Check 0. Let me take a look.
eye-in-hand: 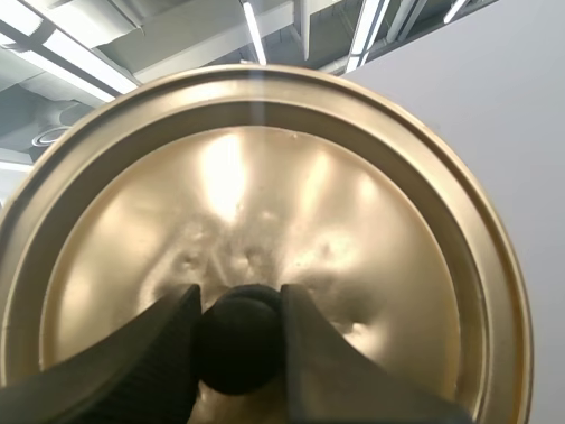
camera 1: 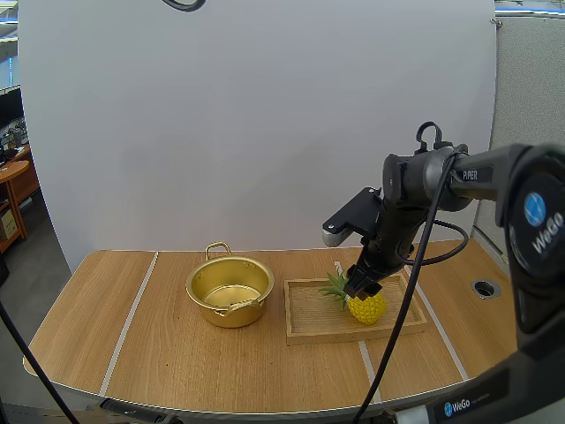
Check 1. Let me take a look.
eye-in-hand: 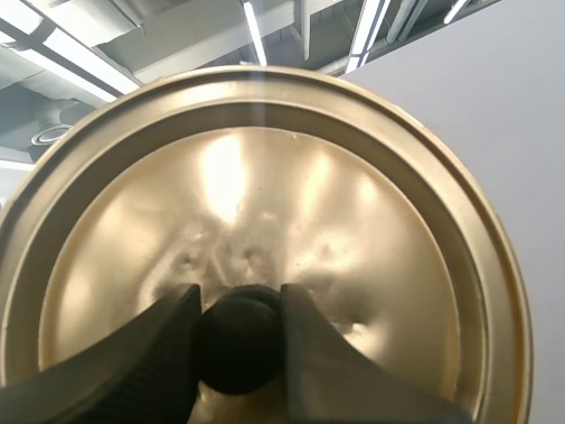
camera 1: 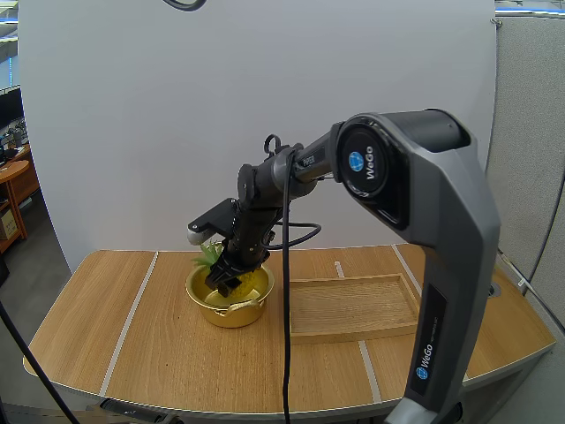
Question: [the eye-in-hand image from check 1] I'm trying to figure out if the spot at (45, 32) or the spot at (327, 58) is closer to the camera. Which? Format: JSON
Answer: {"result": "spot at (45, 32)"}

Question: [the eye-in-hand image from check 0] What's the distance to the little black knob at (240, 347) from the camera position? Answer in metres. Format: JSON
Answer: {"result_m": 0.119}

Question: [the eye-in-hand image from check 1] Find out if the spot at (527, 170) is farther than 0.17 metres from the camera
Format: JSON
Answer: {"result": true}

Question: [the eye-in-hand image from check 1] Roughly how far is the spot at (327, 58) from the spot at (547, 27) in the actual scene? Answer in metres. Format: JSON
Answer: {"result_m": 3.653}

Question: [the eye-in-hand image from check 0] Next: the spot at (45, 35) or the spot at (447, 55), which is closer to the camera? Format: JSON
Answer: {"result": "spot at (447, 55)"}

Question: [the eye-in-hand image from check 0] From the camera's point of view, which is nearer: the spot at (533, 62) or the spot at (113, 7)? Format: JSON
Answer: {"result": "spot at (533, 62)"}

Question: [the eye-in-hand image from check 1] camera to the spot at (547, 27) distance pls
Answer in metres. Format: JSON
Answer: {"result_m": 0.380}

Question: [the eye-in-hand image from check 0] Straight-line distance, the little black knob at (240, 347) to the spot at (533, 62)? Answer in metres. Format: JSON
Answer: {"result_m": 0.409}

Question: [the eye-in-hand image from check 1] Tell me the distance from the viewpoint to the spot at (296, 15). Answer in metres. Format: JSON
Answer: {"result_m": 3.208}

